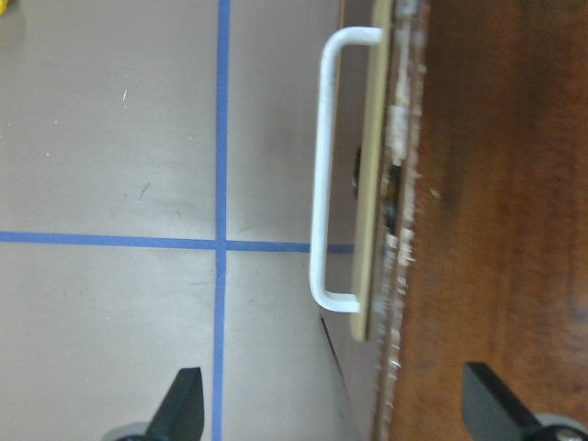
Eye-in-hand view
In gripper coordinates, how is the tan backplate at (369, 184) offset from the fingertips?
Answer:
Right: 26mm, up: 70mm, forward: 78mm.
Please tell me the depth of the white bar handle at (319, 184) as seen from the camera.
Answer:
265mm.
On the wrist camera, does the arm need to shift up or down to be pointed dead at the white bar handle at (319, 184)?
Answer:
Up.
